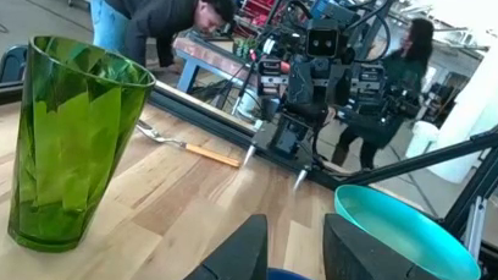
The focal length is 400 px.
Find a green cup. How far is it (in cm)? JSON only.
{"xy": [86, 87], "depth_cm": 26.7}
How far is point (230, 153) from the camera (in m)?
0.715
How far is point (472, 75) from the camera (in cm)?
453.9
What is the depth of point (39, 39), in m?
0.284
